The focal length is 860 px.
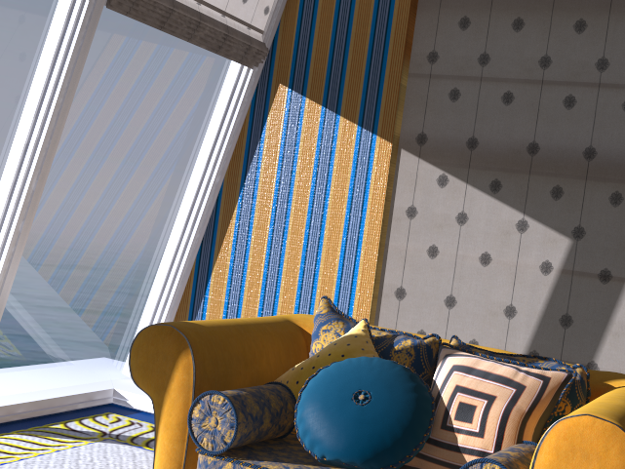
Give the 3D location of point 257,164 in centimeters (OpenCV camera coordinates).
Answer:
(-34, -44, 546)

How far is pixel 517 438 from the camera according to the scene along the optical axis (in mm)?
2790

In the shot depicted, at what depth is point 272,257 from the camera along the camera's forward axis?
5.37 m

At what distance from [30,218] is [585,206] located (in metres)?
2.83

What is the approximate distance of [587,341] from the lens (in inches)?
176

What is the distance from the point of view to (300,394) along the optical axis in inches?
119

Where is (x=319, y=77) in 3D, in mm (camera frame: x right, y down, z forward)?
(44, -953, 5286)

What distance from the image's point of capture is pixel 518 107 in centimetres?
471

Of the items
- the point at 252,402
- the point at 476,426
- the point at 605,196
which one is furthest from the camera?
the point at 605,196

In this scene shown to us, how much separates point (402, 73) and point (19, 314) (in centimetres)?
2530

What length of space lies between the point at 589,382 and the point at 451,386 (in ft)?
1.93

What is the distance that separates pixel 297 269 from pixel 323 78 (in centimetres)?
117

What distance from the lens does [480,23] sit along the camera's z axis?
4845mm

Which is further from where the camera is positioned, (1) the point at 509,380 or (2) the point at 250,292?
(2) the point at 250,292

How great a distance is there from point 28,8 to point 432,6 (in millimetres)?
24585

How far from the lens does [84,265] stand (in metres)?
29.2

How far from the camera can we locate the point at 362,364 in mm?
2992

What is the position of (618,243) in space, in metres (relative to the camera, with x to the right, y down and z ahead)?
(1.60, 0.05, 4.42)

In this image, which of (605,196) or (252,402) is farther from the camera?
(605,196)

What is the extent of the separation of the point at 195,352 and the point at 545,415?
4.05 ft

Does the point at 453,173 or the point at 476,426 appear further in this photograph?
the point at 453,173

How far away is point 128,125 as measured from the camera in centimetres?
2942

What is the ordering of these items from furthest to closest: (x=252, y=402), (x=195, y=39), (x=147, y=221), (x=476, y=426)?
(x=147, y=221)
(x=195, y=39)
(x=252, y=402)
(x=476, y=426)
